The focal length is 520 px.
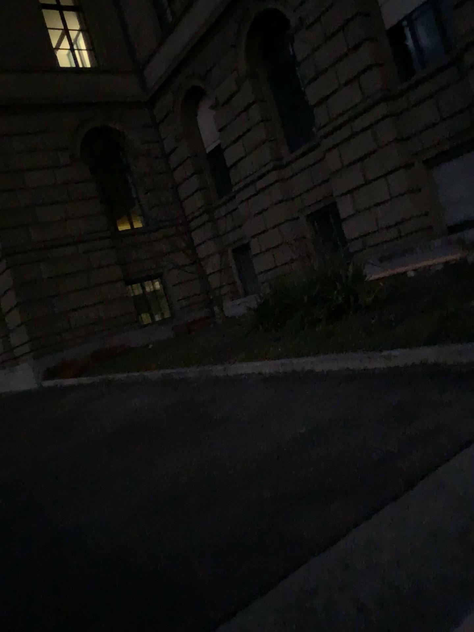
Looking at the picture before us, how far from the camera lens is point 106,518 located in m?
2.70

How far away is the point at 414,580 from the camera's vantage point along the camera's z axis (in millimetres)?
1479

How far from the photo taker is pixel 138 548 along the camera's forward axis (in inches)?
87.7

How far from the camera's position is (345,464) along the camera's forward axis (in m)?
2.49

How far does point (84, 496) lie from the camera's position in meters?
3.20

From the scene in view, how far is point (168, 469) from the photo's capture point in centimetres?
326

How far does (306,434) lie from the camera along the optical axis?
3139 mm

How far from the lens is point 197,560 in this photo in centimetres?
196

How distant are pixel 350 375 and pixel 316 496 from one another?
231 cm

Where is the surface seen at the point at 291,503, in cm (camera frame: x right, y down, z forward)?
(24, 83, 222)

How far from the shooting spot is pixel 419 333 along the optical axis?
4.41m

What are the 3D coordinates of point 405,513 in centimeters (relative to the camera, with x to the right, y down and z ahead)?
(60, 73, 186)

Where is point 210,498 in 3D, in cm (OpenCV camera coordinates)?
(-13, 93, 256)

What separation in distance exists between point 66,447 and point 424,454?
349 centimetres

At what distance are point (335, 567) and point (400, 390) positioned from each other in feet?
6.67
